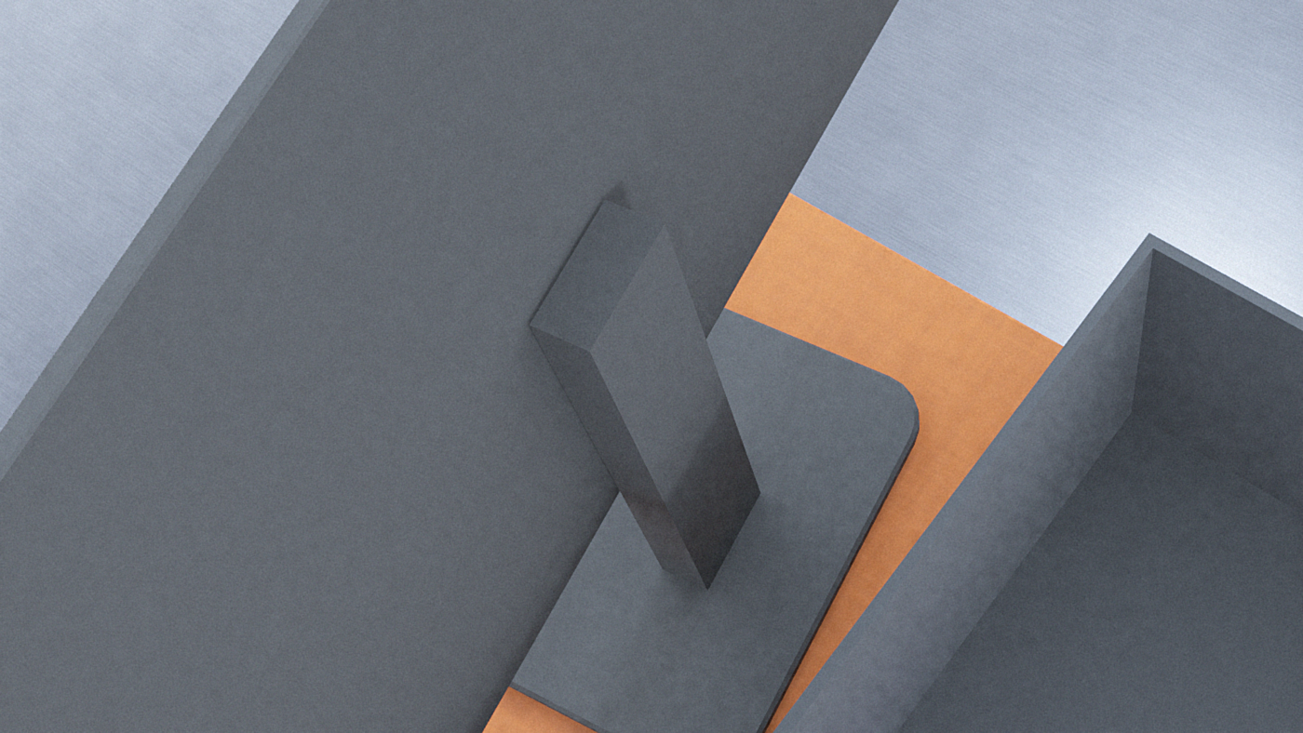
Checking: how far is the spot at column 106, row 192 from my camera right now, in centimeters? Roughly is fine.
around 196 cm
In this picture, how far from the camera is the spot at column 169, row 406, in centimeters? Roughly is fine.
around 48 cm
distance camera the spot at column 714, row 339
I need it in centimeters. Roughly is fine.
around 94 cm
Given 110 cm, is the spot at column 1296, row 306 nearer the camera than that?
no
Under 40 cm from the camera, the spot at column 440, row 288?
no
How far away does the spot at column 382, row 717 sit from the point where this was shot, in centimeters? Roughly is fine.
around 67 cm
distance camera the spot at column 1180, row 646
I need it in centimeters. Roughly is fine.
around 84 cm
